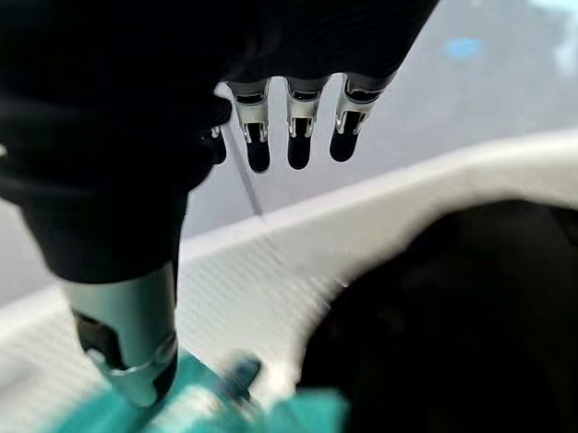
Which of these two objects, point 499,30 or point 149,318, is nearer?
point 149,318

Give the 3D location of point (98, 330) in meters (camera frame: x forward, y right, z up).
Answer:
(0.057, -0.039, -0.023)

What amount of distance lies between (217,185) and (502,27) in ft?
1.448

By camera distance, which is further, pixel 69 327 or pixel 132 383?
pixel 69 327

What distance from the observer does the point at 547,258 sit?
12.8cm

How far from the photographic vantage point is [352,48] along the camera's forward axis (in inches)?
3.16

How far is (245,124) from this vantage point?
0.160 metres

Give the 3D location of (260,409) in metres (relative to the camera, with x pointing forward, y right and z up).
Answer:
(0.093, -0.009, -0.063)

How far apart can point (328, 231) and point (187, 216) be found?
1.382ft

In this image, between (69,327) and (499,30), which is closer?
(69,327)

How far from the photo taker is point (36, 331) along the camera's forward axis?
18.6cm

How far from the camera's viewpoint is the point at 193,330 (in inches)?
10.23

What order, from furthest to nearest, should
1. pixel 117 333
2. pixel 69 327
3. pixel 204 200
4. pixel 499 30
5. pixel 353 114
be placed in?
pixel 204 200 > pixel 499 30 > pixel 69 327 > pixel 353 114 > pixel 117 333

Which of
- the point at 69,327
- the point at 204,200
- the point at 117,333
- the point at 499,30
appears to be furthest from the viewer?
the point at 204,200

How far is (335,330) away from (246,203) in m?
0.399

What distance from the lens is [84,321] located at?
5.8 cm

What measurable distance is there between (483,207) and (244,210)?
0.403 meters

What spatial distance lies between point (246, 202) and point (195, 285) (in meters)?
0.275

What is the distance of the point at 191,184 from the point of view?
0.061 m

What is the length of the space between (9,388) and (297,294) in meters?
0.195

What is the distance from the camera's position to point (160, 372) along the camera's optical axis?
6.8 centimetres

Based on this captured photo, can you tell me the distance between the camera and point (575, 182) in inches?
7.60

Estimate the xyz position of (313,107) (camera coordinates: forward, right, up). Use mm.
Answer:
(152, 12, 55)
